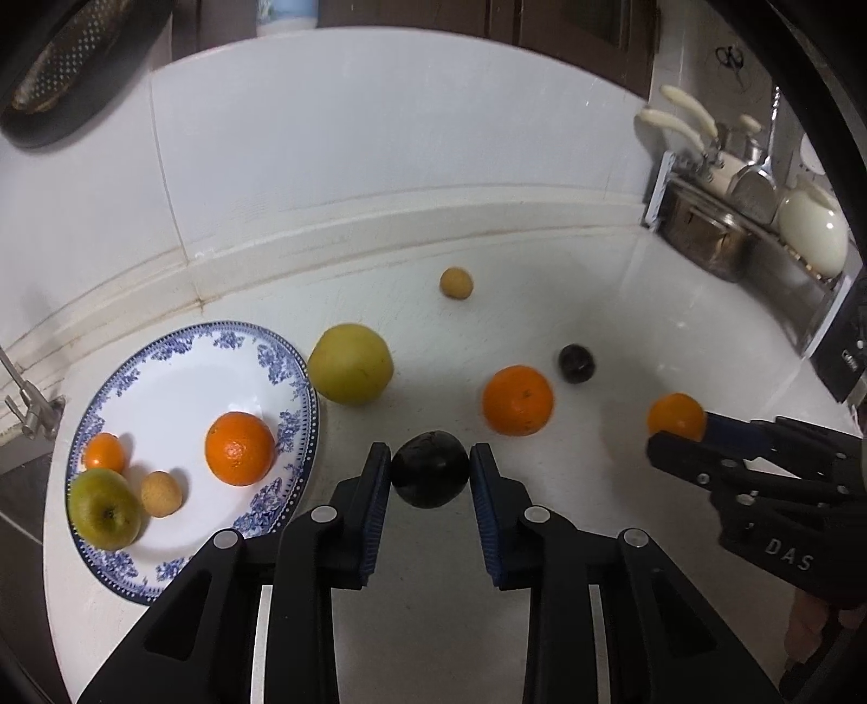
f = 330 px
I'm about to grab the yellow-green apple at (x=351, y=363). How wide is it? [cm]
4.6 centimeters
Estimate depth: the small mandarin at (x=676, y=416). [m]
0.131 meters
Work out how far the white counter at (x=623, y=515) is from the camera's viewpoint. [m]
0.152 meters
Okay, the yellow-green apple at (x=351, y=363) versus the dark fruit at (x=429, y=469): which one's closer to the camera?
the dark fruit
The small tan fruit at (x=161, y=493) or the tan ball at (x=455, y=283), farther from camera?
the tan ball
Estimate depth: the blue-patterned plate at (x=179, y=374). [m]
0.205 meters
